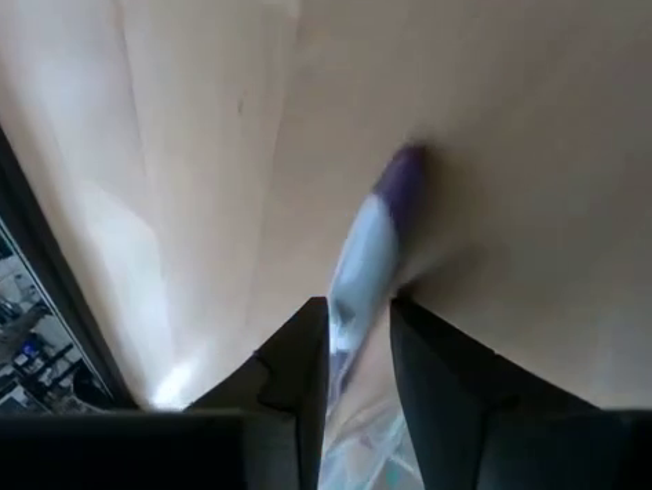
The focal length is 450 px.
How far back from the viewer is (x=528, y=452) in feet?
0.166

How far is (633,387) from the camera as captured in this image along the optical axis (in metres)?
0.081

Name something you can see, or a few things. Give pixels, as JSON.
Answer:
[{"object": "clear wrap", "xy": [367, 258]}]

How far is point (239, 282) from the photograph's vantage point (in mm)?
152

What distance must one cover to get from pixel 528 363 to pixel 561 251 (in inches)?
1.28

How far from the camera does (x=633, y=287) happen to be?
6.8 cm

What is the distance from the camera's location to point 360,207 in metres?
0.093

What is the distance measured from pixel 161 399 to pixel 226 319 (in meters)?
0.286

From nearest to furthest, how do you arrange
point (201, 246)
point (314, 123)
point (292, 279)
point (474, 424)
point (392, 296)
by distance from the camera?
point (474, 424), point (314, 123), point (392, 296), point (292, 279), point (201, 246)

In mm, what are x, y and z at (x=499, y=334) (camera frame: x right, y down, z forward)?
(36, 19, 93)

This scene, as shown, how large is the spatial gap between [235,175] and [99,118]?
0.185 feet

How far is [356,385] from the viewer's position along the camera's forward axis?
14.3 centimetres

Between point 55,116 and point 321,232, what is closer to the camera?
point 321,232

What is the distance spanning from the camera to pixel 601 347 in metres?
0.079

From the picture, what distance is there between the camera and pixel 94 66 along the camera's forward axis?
0.119m

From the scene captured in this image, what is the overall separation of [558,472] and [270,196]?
0.270 ft

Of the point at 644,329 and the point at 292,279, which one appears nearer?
the point at 644,329

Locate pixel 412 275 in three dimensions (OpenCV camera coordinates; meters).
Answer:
(0.019, 0.007, 0.097)
